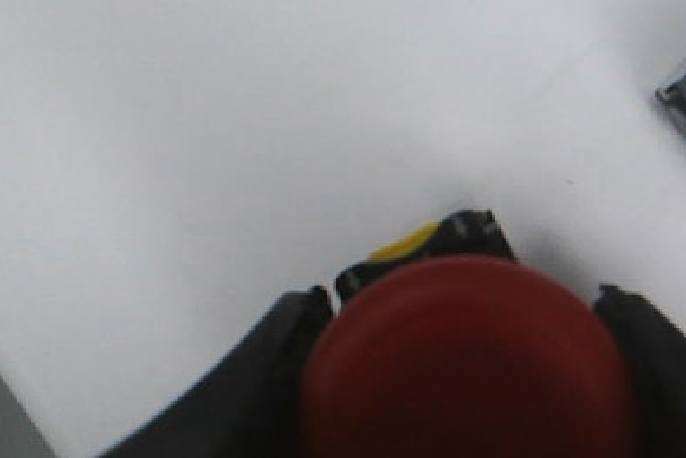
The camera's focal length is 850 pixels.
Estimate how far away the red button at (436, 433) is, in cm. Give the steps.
True size ≈ 3.9 cm
Edge pixels: (300, 433), (634, 433)
Size in pixels = 634 − 300 = 334 px
Depth = focal length × true size / size in pixels = 850 × 3.9 / 334 = 9.9 cm
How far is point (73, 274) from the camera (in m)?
0.178
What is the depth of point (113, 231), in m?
0.178
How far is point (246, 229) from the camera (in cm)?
17.8
